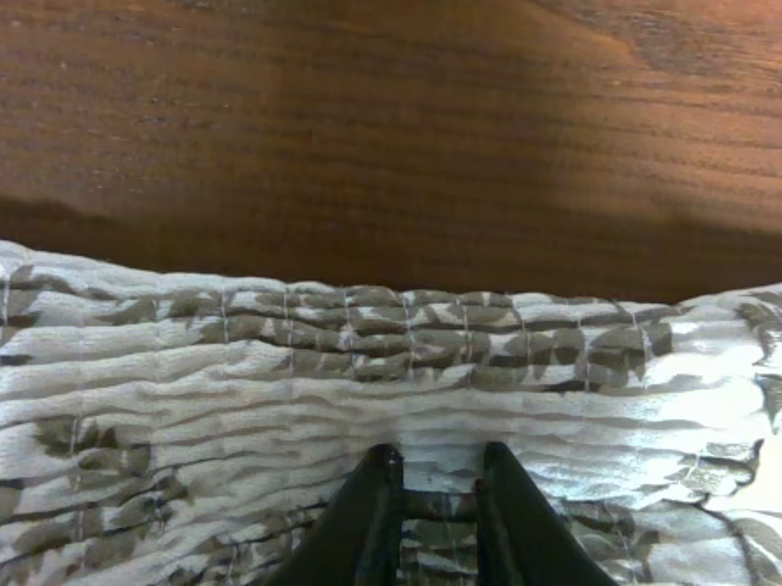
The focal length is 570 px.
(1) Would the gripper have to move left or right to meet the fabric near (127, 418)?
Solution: Left
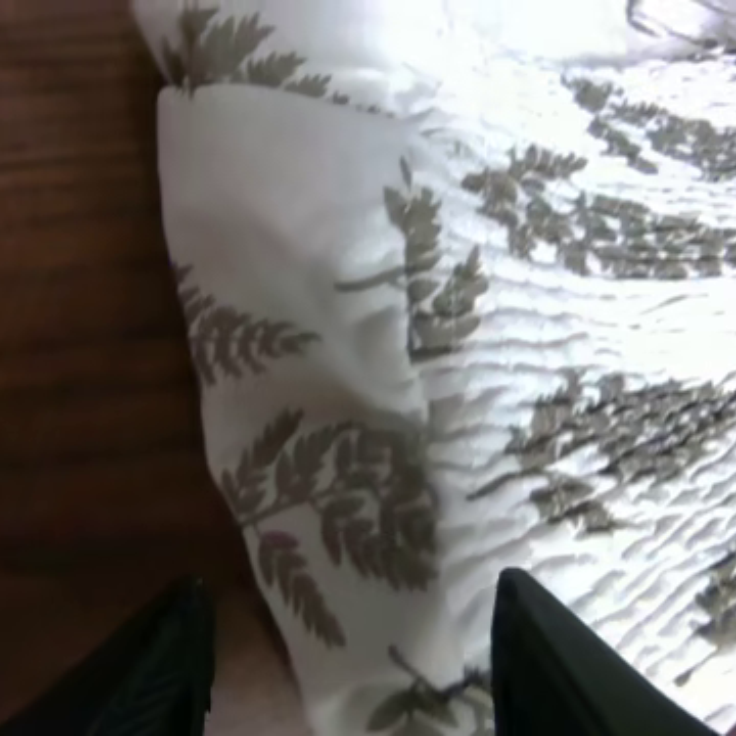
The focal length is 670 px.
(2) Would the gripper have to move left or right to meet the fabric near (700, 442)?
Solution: Right
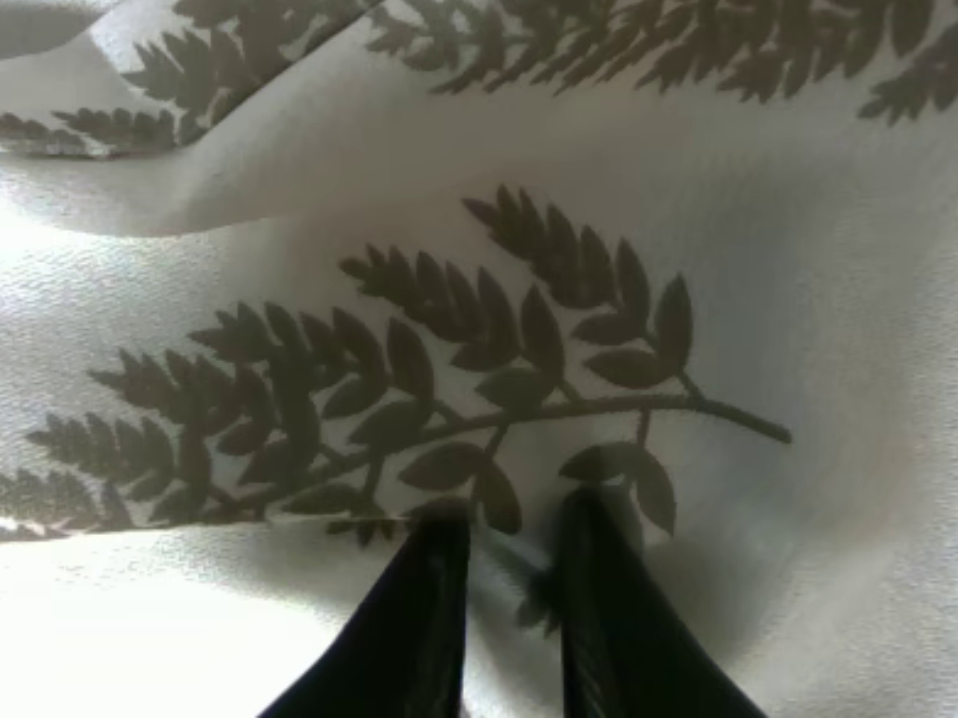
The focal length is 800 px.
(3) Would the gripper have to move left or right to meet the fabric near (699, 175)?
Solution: Right
